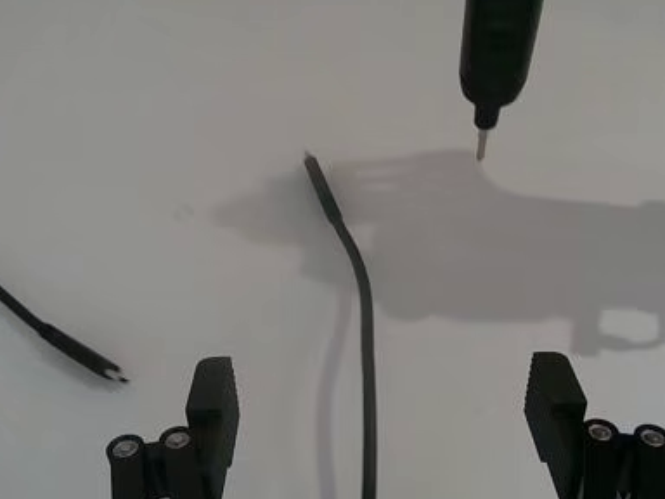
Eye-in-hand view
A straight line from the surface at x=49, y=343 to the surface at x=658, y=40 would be 0.360 m long.
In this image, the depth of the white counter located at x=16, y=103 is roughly 0.365 m.
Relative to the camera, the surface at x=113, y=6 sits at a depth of 0.422 m.
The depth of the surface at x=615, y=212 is 0.315 m.
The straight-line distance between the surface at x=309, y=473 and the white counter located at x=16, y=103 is 0.253 m.
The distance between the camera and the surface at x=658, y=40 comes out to 0.394 m.
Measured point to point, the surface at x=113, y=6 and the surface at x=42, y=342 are 0.231 m apart.
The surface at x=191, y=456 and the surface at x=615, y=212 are 0.245 m apart.
